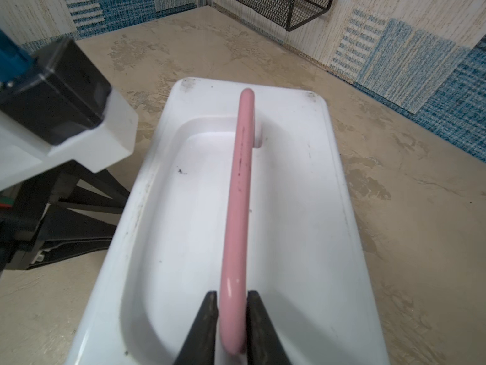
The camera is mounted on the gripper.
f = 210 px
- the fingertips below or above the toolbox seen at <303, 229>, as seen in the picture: Below.
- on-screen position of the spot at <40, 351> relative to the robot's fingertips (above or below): Below.
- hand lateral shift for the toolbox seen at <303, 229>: Right by 41 millimetres.
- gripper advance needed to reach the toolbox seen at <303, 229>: 34 millimetres.
